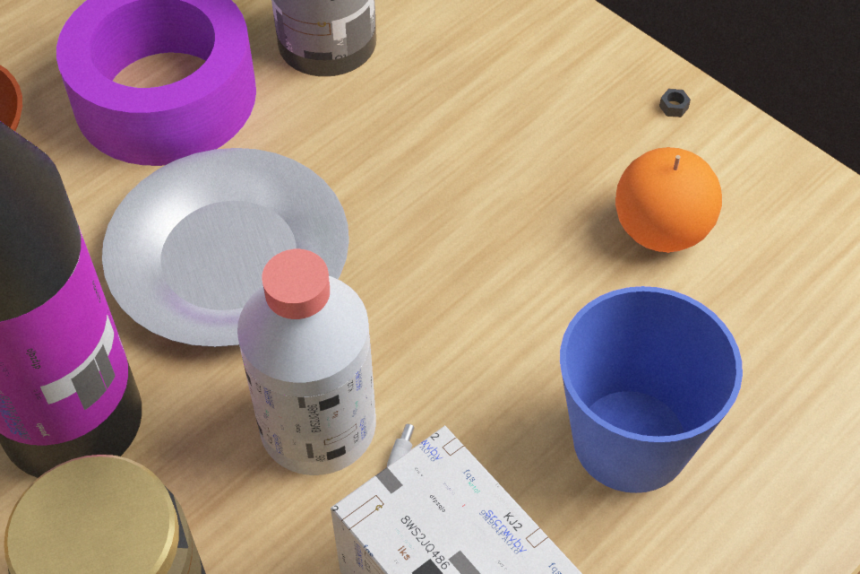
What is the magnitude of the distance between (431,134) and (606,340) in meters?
0.209

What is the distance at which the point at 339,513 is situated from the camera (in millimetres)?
605

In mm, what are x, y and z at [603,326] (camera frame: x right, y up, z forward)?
(88, -20, 680)

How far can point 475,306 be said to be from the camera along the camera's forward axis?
76.0cm

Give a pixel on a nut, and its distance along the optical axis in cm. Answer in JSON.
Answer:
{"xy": [677, 98], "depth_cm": 84.5}

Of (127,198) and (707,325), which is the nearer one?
(707,325)

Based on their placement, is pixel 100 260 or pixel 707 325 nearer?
pixel 707 325

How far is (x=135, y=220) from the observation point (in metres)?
0.781

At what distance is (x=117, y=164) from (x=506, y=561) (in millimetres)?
376

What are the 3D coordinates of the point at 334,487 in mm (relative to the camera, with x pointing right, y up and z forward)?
(-49, -104, 697)

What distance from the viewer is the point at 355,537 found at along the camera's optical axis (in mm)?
600

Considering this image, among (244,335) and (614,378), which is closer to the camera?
(244,335)

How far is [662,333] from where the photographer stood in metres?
0.687

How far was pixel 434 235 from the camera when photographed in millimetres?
789

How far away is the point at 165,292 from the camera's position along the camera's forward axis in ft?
2.489

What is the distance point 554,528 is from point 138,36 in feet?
1.359

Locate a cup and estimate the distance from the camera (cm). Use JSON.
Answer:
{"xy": [646, 384], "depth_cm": 71.7}

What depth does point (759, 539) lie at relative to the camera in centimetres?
67.9

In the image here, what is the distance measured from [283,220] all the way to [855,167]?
0.653m
